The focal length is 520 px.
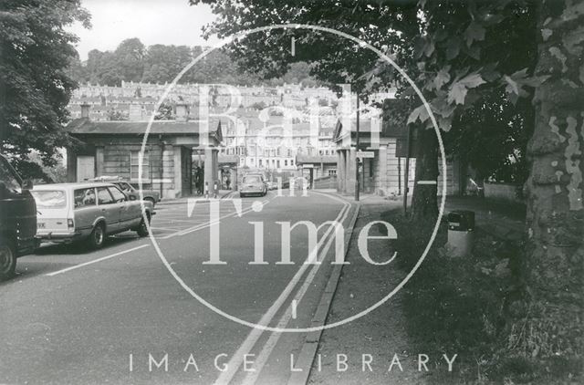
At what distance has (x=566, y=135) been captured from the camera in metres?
4.39

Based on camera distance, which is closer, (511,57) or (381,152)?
(511,57)

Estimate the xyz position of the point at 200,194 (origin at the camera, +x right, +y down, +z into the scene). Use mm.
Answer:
(-7682, 191, 43906)

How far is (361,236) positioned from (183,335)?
8.79 m

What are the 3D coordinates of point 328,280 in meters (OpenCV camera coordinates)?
(0.59, 1.41, 8.41)

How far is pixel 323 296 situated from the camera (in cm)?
728

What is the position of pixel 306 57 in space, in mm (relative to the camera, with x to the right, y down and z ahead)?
(444, -4250, 16438)

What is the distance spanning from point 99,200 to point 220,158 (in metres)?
64.1

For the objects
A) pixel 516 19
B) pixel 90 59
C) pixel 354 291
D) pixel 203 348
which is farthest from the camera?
pixel 90 59

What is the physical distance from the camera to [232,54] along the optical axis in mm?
17438

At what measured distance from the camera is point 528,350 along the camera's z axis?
14.4 ft

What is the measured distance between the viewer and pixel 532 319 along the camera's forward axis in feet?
14.8

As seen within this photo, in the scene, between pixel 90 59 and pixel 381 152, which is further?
pixel 90 59

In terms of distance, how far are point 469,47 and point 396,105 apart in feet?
24.0

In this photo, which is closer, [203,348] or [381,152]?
[203,348]

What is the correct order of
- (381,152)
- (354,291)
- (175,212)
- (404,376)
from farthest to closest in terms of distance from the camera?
(381,152) → (175,212) → (354,291) → (404,376)

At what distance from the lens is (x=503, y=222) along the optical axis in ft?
45.6

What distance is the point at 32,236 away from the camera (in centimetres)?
941

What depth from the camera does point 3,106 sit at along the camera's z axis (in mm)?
23750

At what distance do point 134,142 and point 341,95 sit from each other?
78.2ft

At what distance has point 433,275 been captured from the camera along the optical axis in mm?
7305

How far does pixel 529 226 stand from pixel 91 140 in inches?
1531

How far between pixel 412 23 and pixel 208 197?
1278 inches
